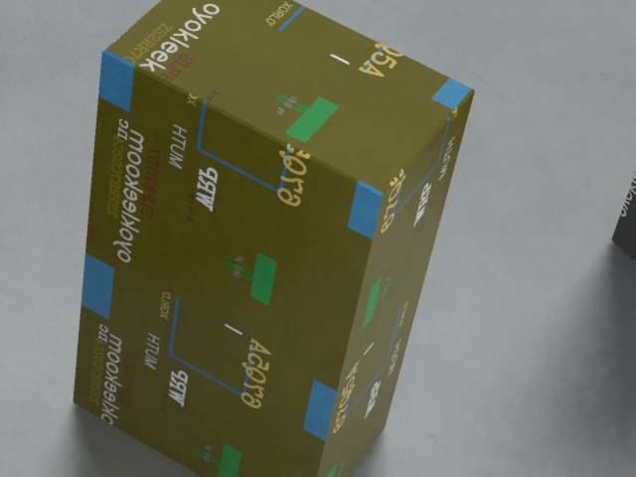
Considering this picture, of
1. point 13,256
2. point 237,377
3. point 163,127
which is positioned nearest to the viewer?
point 163,127

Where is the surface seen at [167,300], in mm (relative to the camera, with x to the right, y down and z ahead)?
(-48, 20, 629)

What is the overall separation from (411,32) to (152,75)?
1.011ft

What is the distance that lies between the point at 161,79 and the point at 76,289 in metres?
0.179

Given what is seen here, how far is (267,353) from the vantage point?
61.8cm

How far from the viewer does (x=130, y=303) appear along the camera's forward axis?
0.640 metres

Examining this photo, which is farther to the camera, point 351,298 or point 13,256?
point 13,256

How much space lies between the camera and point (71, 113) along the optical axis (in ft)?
2.610

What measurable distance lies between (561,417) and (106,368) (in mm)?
171

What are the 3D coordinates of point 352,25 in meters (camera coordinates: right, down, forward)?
(0.015, -0.094, 0.860)

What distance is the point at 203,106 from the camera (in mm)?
567

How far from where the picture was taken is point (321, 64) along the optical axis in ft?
1.918

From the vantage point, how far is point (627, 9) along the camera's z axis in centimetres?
89.6

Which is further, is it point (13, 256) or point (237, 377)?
point (13, 256)

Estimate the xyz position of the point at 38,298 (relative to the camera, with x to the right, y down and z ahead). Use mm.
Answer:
(-103, 22, 724)

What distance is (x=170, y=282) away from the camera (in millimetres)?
623

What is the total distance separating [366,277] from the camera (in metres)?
0.577

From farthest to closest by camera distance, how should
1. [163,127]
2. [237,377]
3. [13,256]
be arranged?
[13,256] → [237,377] → [163,127]

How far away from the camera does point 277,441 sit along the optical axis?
0.643 m

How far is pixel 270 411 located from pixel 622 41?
322 mm

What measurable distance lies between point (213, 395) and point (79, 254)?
120mm

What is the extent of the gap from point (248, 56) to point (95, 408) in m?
0.165

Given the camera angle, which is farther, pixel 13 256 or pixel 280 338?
pixel 13 256
